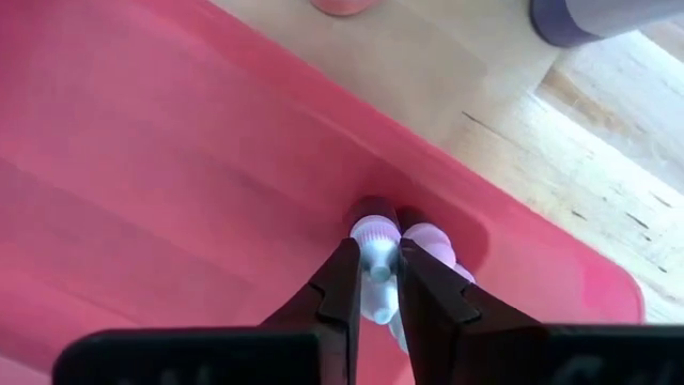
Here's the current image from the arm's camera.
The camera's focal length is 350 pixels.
Is the distance from the camera to the spot at pixel (x=480, y=187) smaller than the distance from the camera to the spot at pixel (x=356, y=341)? Answer yes or no. No.
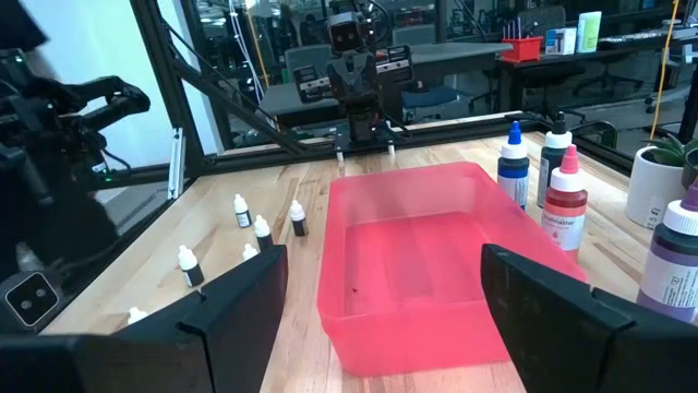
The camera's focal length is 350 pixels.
Is the distance from the camera to the spot at pixel (x=661, y=317) smaller than the distance from the camera to the spot at pixel (x=11, y=129)? Answer yes or no. Yes.
